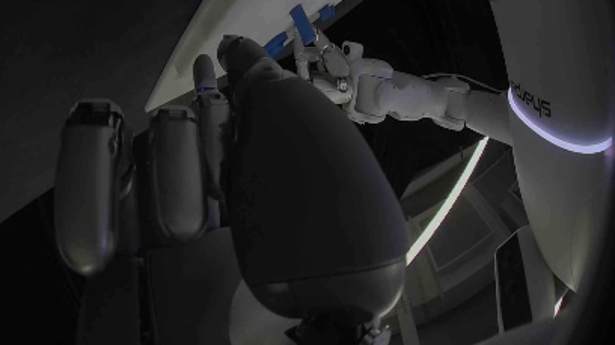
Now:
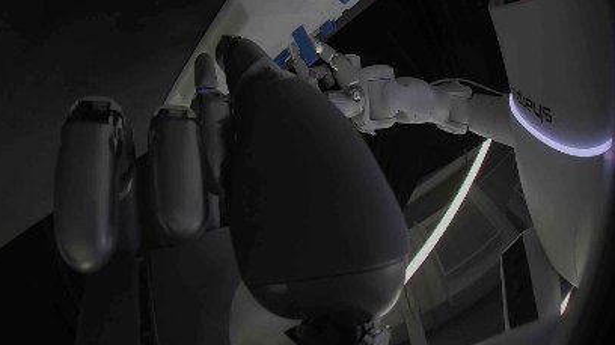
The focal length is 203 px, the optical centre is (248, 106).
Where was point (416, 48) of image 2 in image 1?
[416, 43]
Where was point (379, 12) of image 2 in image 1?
[379, 4]
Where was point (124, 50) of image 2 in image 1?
[118, 13]
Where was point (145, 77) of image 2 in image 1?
[139, 47]
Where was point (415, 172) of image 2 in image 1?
[410, 166]
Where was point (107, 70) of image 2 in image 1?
[101, 34]
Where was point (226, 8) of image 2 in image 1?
out of view
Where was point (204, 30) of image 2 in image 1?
[200, 0]
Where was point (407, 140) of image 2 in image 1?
[404, 134]
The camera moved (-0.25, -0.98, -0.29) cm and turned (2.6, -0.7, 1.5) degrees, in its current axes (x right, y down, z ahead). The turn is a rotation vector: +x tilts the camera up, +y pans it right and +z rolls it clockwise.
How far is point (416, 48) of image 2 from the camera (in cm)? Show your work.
In image 1: (416, 43)
Lens distortion: too large to triangulate
Estimated depth ≈ 109.0 cm
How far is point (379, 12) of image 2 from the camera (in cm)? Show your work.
In image 1: (379, 4)
Lens distortion: too large to triangulate
Estimated depth ≈ 112.2 cm
